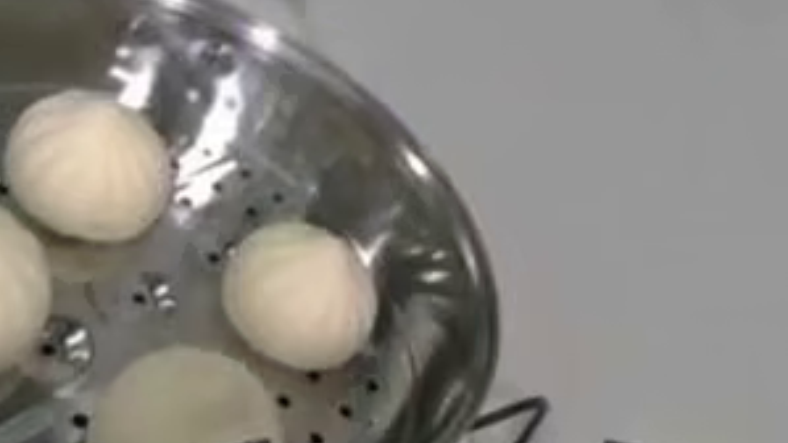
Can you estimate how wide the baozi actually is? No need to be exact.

0.07m.

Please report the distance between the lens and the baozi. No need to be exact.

0.38m.

